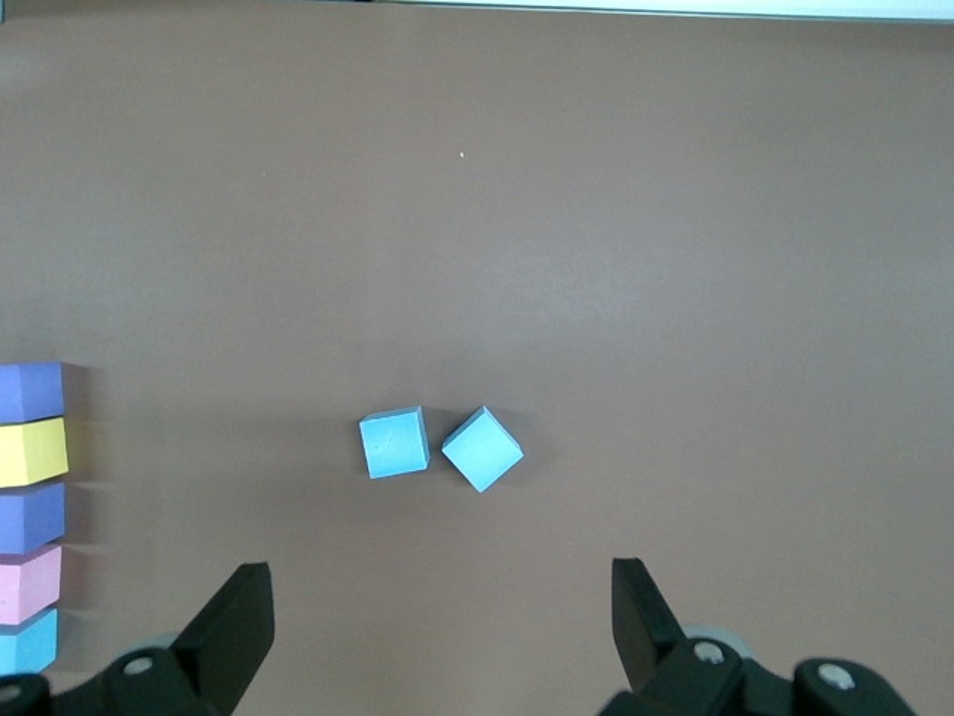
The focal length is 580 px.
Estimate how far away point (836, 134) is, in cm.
63.0
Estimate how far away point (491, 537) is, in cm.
65.2
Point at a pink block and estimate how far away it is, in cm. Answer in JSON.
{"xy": [27, 575], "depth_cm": 59.6}
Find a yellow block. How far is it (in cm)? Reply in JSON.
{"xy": [32, 446], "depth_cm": 59.9}
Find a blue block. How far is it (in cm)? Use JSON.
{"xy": [482, 448], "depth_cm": 59.9}
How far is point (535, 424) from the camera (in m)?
0.65
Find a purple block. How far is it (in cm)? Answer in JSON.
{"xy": [32, 387], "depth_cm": 60.0}
